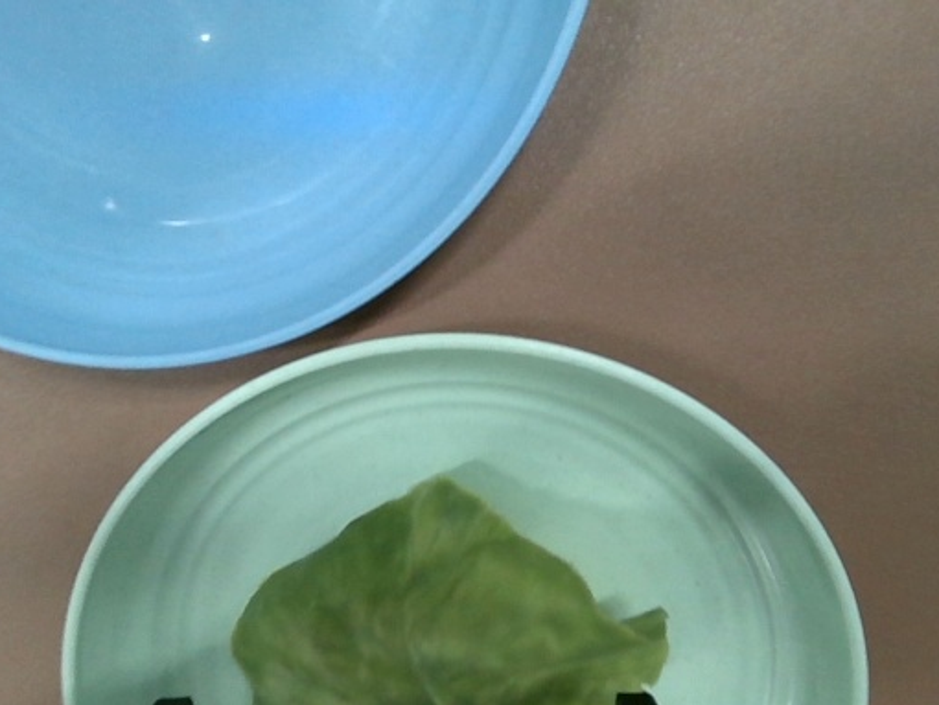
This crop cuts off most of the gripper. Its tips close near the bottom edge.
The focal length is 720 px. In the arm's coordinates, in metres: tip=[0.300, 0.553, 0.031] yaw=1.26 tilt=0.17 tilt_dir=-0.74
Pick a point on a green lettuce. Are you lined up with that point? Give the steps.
Green lettuce: pixel (428, 661)
Spot straight below the gripper: (410, 694)
Gap right in the picture ≈ 0.005 m
Gap up in the picture ≈ 0.011 m
Picture right, in the arm's axes = (cos(yaw), sin(yaw)) = (cos(1.26), sin(1.26)) = (0.306, 0.952)
Picture up, in the arm's axes = (-sin(yaw), cos(yaw)) = (-0.952, 0.306)
Move = gap right · picture right + gap up · picture up = 0.005 · (0.306, 0.952) + 0.011 · (-0.952, 0.306) = (-0.009, 0.008) m
Target = tip + move = (0.300, 0.553) + (-0.009, 0.008) = (0.291, 0.561) m
Length of the move = √((-0.009)² + 0.008²) = 0.012 m
Lined up (within 0.02 m)? 0.012 < 0.02, so yes
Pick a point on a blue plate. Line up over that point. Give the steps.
Blue plate: pixel (122, 183)
Spot straight below the gripper: (410, 694)
Gap right in the picture ≈ -0.066 m
Gap up in the picture ≈ 0.116 m
Picture right, in the arm's axes = (cos(yaw), sin(yaw)) = (cos(1.26), sin(1.26)) = (0.306, 0.952)
Picture up, in the arm's axes = (-sin(yaw), cos(yaw)) = (-0.952, 0.306)
Move = gap right · picture right + gap up · picture up = -0.066 · (0.306, 0.952) + 0.116 · (-0.952, 0.306) = (-0.131, -0.027) m
Target = tip + move = (0.300, 0.553) + (-0.131, -0.027) = (0.169, 0.526) m
Length of the move = √((-0.131)² + (-0.027)²) = 0.134 m
Already lined up (within 0.02 m)? 0.134 ≥ 0.02, so no
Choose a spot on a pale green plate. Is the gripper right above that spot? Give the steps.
Pale green plate: pixel (608, 468)
Spot straight below the gripper: (410, 694)
Gap right in the picture ≈ 0.047 m
Gap up in the picture ≈ 0.050 m
Picture right, in the arm's axes = (cos(yaw), sin(yaw)) = (cos(1.26), sin(1.26)) = (0.306, 0.952)
Picture up, in the arm's axes = (-sin(yaw), cos(yaw)) = (-0.952, 0.306)
Move = gap right · picture right + gap up · picture up = 0.047 · (0.306, 0.952) + 0.050 · (-0.952, 0.306) = (-0.033, 0.060) m
Target = tip + move = (0.300, 0.553) + (-0.033, 0.060) = (0.267, 0.613) m
Length of the move = √((-0.033)² + 0.060²) = 0.068 m
Lined up (within 0.02 m)? 0.068 ≥ 0.02, so no
